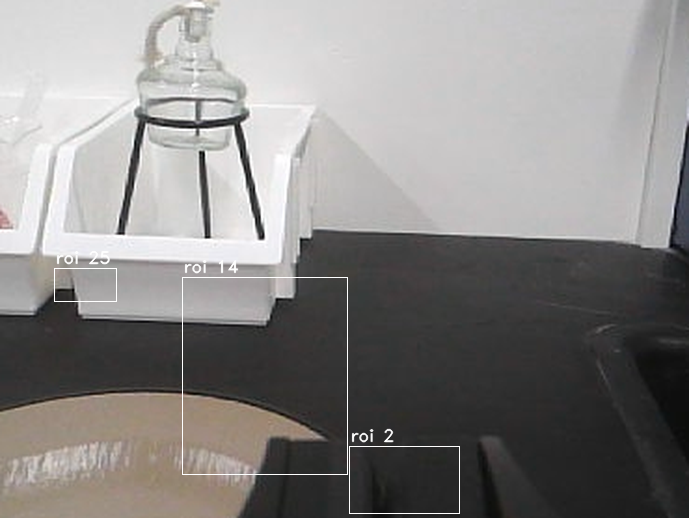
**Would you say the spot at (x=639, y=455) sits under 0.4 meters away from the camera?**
No.

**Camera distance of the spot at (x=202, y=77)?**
Approximately 0.654 meters.

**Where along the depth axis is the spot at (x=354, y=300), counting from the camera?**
Approximately 0.678 meters.

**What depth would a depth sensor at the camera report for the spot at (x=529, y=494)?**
Approximately 0.101 meters.

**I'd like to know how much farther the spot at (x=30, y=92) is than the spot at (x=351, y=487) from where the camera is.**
Approximately 0.695 meters.

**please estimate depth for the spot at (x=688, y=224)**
Approximately 0.759 meters.

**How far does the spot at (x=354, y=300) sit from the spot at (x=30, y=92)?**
Approximately 0.343 meters.

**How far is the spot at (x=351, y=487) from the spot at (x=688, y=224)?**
Approximately 0.719 meters.

